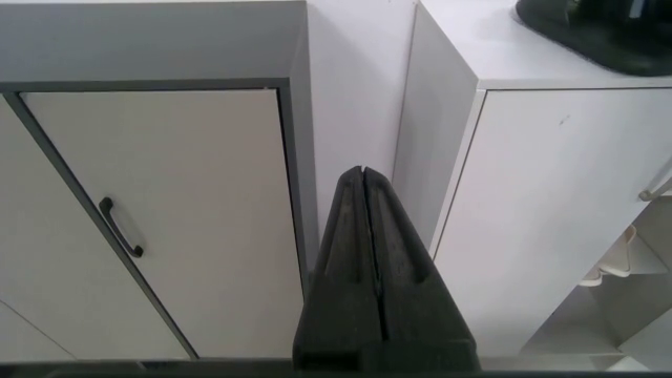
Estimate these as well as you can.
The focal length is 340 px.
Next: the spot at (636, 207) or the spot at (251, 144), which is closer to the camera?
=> the spot at (251, 144)
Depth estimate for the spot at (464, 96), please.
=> ~0.328 metres
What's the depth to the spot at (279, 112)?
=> ~0.319 metres
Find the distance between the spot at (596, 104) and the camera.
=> ~0.306 metres
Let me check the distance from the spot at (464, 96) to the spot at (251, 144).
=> ~0.208 metres
